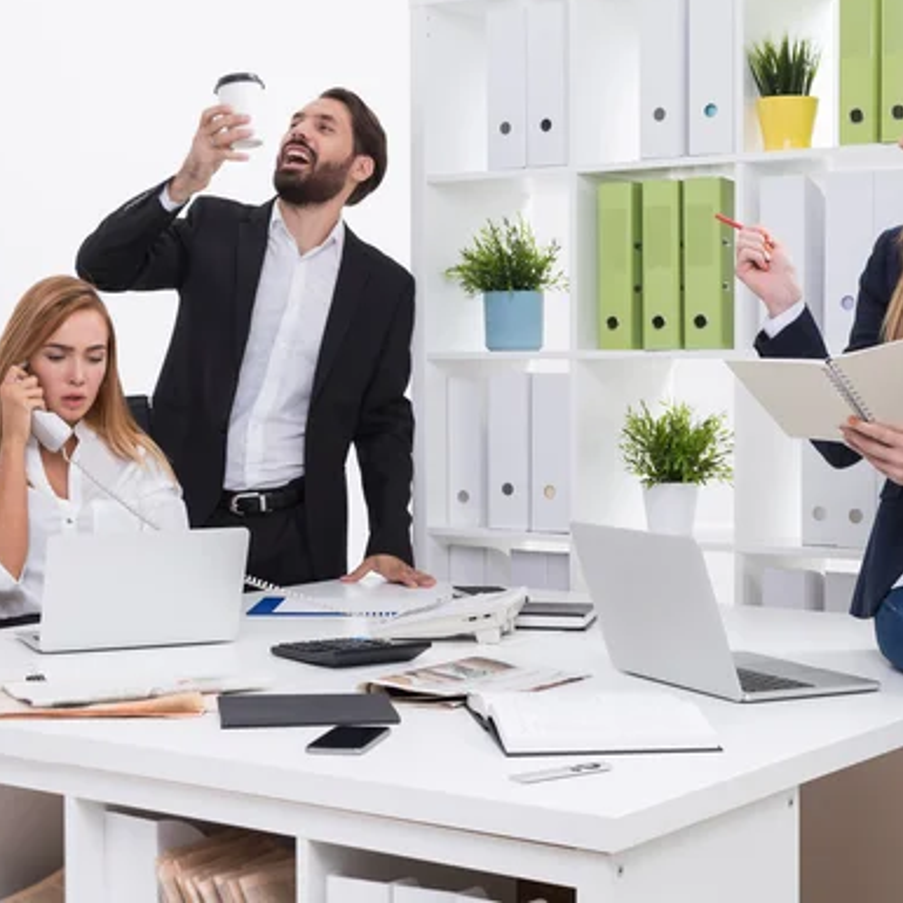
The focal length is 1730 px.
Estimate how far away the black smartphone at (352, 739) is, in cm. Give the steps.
Edges: (306, 750), (390, 728)
Actual size across the view ~ 8.7 cm
Size in pixels = sqrt((390 - 306)**2 + (750 - 728)**2) = 87 px
Depth = focal length * actual size / size in pixels = 1730 * 8.7 / 87 = 173.0 cm
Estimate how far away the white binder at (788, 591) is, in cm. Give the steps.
Edges: (759, 585), (823, 591)
Actual size across the view ~ 12.9 cm
Size in pixels = sqrt((823 - 759)**2 + (591 - 585)**2) = 64 px
Depth = focal length * actual size / size in pixels = 1730 * 12.9 / 64 = 348.7 cm
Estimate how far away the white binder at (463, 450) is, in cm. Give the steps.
Edges: (465, 375), (465, 527)
Actual size across the view ~ 33.9 cm
Size in pixels = 527 - 375 = 152 px
Depth = focal length * actual size / size in pixels = 1730 * 33.9 / 152 = 385.8 cm
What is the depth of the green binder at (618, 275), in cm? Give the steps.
Edges: (618, 181), (618, 350)
Actual size across the view ~ 35.1 cm
Size in pixels = 350 - 181 = 169 px
Depth = focal length * actual size / size in pixels = 1730 * 35.1 / 169 = 359.3 cm
